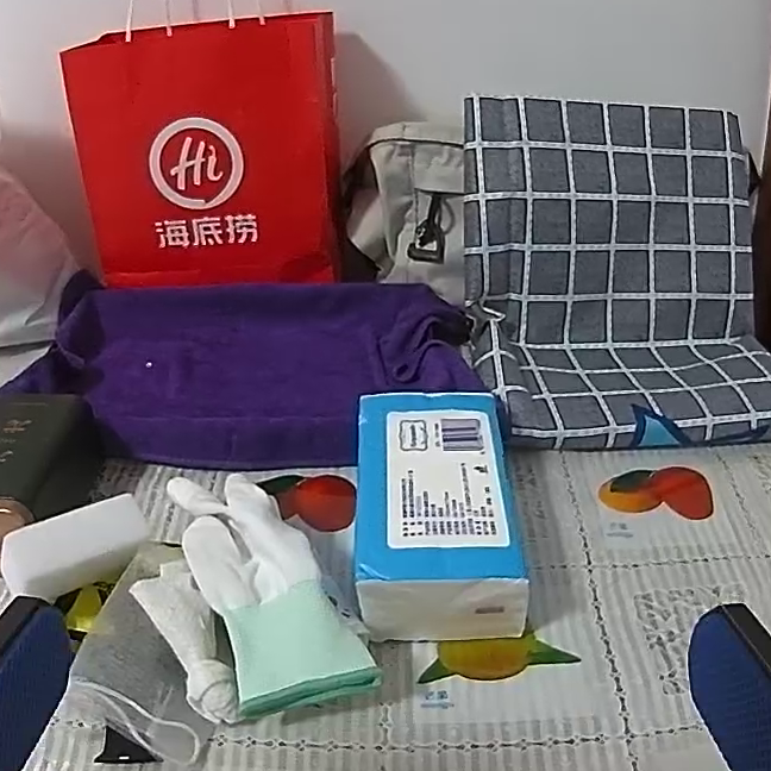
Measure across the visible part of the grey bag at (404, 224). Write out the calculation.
True span ≈ 14.5 cm
Opposite edges: (404, 123), (405, 282)
Span in the image = √((405 - 404)² + (282 - 123)²) = 159 px
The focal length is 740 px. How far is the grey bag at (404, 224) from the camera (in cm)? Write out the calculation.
Distance = focal length · true span / span in the image = 740 · 14.5 / 159 = 67.5 cm
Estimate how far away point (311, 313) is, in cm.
66.4
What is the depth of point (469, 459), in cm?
42.6
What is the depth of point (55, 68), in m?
0.656
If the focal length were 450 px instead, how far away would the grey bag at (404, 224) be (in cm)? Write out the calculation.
Distance = focal length · true span / span in the image = 450 · 14.5 / 159 = 41.0 cm
